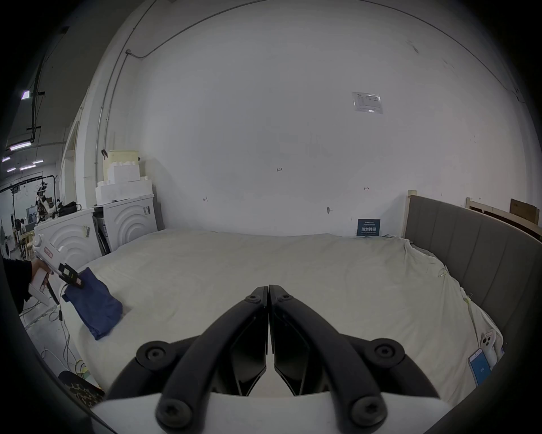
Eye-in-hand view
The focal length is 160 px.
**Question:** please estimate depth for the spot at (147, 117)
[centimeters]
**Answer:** 127.4

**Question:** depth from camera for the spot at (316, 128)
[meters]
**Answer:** 0.971

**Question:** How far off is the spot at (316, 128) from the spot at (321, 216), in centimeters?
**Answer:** 61.1

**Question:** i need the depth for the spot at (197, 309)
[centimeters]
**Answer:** 43.3

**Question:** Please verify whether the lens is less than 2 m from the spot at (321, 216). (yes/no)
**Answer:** yes

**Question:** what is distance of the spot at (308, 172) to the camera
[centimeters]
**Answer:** 105.5

